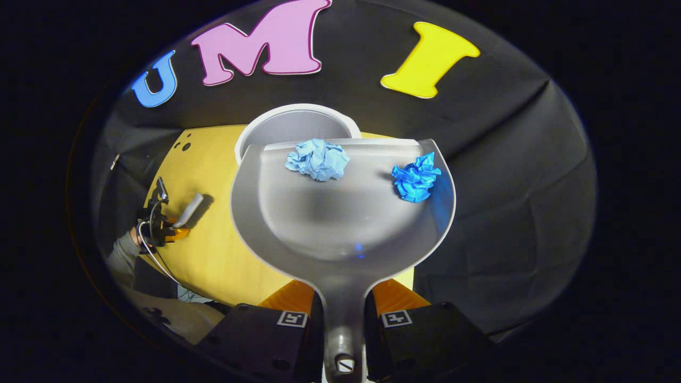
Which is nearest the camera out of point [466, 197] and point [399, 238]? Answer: point [399, 238]
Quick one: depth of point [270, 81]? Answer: about 0.293 meters
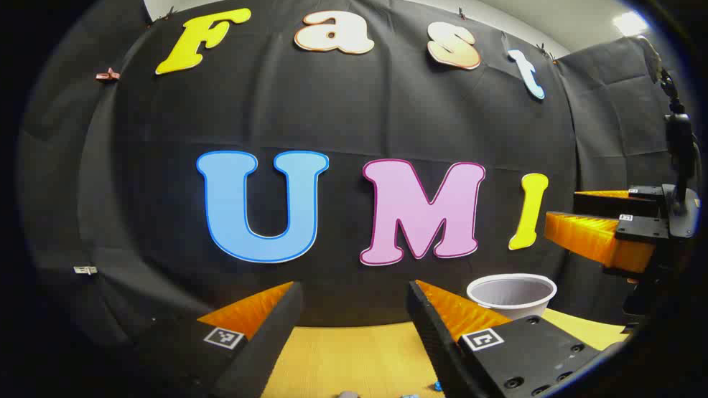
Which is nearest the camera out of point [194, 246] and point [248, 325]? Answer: point [248, 325]
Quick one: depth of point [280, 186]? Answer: about 0.493 meters
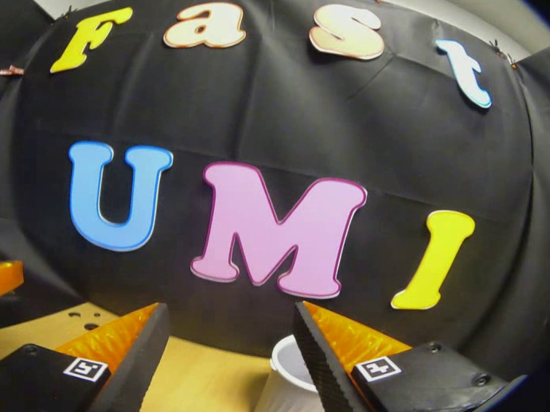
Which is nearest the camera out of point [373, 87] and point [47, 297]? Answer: point [373, 87]
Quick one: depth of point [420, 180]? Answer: about 0.513 meters
